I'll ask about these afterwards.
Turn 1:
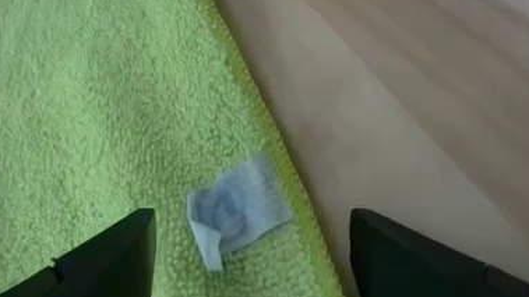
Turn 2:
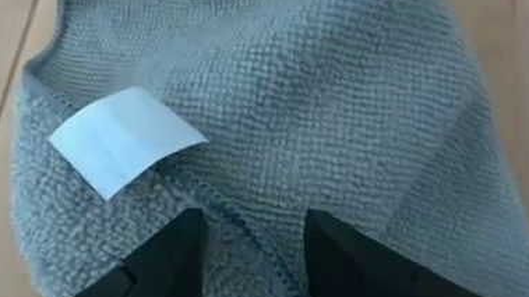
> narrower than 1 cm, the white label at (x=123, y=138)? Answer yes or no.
No.
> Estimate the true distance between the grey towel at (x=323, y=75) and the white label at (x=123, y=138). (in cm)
5.6
